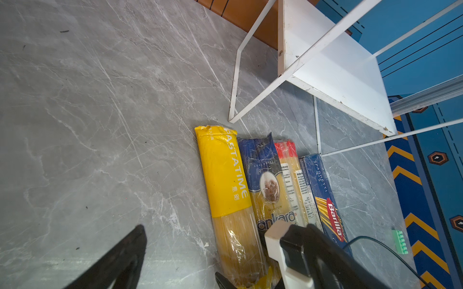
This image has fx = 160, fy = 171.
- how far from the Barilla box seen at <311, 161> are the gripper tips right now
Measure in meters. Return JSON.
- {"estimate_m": 0.350}
